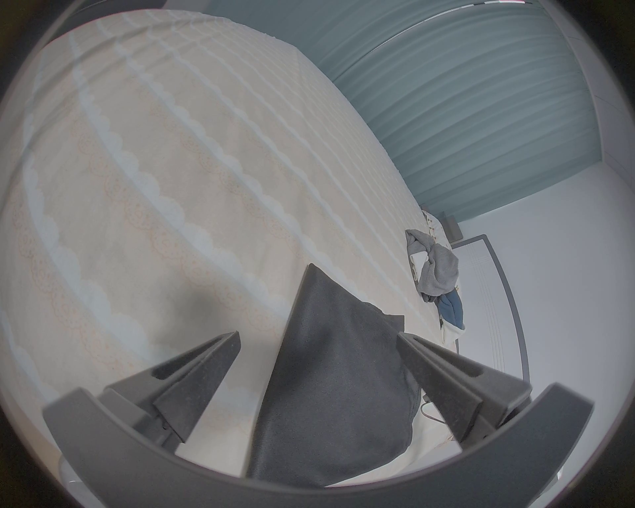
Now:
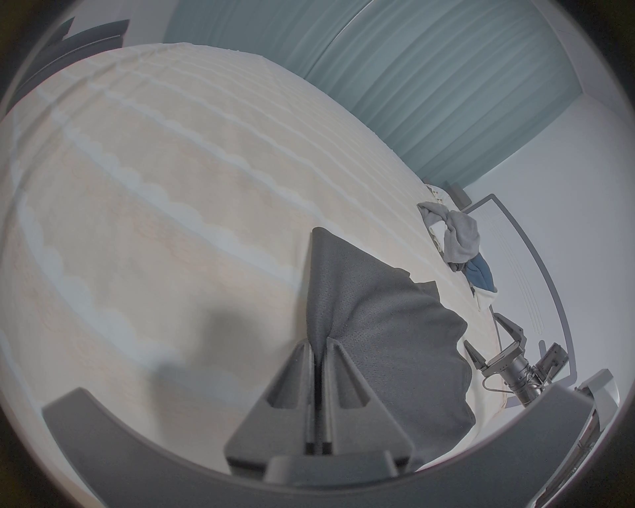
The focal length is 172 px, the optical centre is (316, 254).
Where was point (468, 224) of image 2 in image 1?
[449, 260]
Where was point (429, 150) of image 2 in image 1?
[434, 179]
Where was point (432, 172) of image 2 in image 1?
[432, 200]
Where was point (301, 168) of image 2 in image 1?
[293, 179]
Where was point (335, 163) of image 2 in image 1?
[330, 178]
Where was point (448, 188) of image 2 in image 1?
[443, 219]
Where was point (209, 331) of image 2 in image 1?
[171, 318]
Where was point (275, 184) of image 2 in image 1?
[261, 192]
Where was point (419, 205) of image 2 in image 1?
[407, 232]
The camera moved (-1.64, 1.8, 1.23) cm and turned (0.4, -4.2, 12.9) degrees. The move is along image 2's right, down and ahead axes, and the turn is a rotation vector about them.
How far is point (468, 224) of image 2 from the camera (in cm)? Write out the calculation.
Match in image 1: (449, 260)
Lens distortion: too large to triangulate
Depth ≈ 40.6 cm
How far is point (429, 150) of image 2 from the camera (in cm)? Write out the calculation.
Match in image 1: (434, 179)
Lens distortion: too large to triangulate
Depth ≈ 117.9 cm
